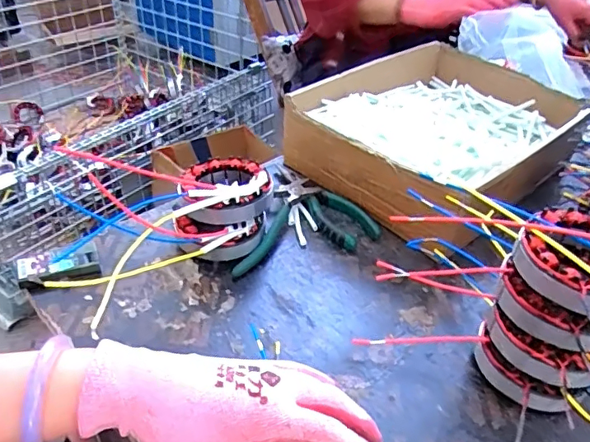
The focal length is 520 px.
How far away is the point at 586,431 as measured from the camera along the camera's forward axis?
1.256ft

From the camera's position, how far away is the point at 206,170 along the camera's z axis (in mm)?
512

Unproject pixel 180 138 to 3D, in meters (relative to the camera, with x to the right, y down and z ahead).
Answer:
(-0.273, -0.198, 1.248)

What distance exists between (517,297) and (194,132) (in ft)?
3.40

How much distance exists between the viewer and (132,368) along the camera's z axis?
296 millimetres

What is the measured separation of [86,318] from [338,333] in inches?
8.33

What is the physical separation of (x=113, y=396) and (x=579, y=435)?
32.7 centimetres

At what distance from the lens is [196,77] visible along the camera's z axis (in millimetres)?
1529

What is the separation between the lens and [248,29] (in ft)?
4.50

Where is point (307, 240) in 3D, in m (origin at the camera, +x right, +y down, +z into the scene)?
(0.013, 0.020, 0.530)

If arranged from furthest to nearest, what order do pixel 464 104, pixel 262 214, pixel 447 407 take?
pixel 464 104, pixel 262 214, pixel 447 407

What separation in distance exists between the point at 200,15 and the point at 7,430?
129.7 cm

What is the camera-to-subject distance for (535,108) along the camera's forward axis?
684 millimetres

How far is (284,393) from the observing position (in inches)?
12.17

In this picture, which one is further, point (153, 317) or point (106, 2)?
point (106, 2)

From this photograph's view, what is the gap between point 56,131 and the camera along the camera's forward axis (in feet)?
4.39

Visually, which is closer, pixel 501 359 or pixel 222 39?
pixel 501 359

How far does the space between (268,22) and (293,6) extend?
7.8 cm

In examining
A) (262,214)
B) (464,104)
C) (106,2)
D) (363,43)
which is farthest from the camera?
(106,2)

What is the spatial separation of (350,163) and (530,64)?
345mm

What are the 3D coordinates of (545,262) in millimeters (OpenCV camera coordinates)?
(163, 27, 337)

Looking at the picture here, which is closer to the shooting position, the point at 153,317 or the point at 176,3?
the point at 153,317

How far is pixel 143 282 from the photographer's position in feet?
1.53
